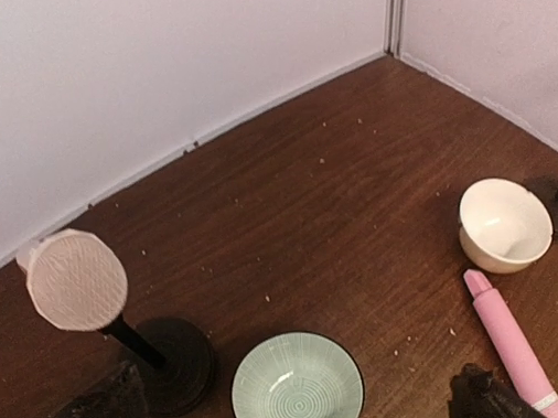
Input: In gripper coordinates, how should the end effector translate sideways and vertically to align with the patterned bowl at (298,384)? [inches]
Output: Right: 0.1 inches; down: 8.0 inches.
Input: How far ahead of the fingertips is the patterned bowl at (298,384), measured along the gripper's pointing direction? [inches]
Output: About 6.1 inches.
